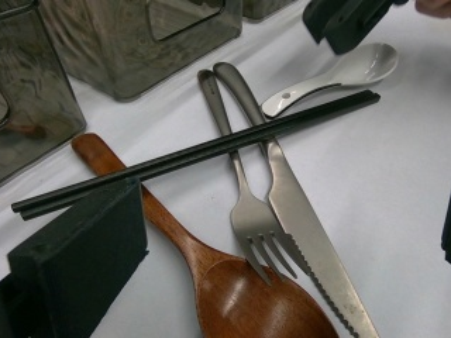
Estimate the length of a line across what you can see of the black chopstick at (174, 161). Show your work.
True span ≈ 23.6 cm
Edge pixels: (17, 212), (378, 96)
Apparent span = √((378 - 17)² + (212 - 96)²) = 379 px
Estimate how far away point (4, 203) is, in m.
0.155
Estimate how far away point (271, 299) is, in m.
0.125
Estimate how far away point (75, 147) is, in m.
0.176
